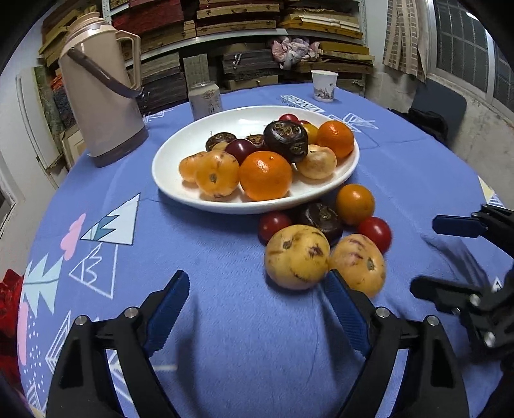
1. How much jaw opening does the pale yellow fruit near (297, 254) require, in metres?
0.041 m
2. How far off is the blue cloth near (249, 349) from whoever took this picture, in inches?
4.3 in
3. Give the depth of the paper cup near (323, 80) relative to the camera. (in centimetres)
39.0 cm
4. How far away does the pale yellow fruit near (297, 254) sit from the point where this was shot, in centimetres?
11.3 cm
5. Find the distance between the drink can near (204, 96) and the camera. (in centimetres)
31.6 cm
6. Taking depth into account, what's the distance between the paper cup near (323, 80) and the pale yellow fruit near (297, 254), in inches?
19.1 in
